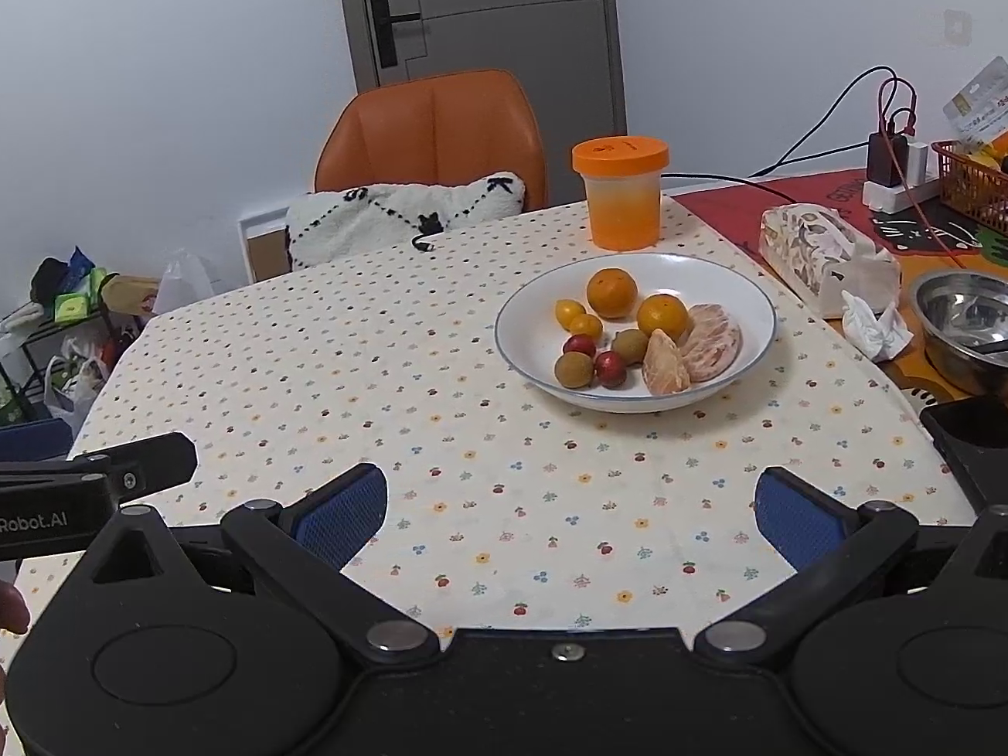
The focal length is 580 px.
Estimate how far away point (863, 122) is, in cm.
92.1
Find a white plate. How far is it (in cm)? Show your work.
Position in the image: (532, 338)
Opposite edges: (495, 333), (774, 333)
Apparent size = 774 - 495 = 279 px
Actual size ≈ 20.0 cm
Distance from the camera = focal length · actual size / apparent size = 580 · 20.0 / 279 = 41.6 cm
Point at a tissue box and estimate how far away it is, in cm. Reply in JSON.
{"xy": [806, 244], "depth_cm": 46.1}
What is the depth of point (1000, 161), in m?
0.59
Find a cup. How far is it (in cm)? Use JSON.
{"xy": [621, 168], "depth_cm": 55.2}
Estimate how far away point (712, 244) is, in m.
0.59
